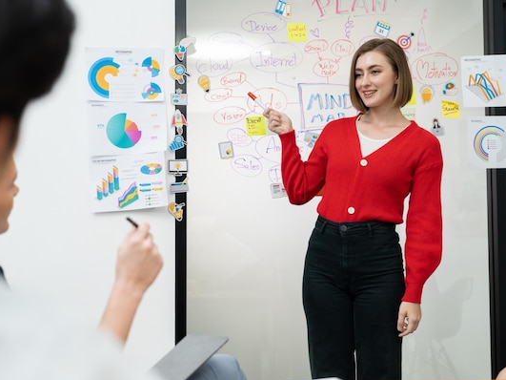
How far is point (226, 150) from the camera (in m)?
2.557
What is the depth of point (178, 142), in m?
2.475
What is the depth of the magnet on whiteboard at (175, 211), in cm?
248.2
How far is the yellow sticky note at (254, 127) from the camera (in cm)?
256.1
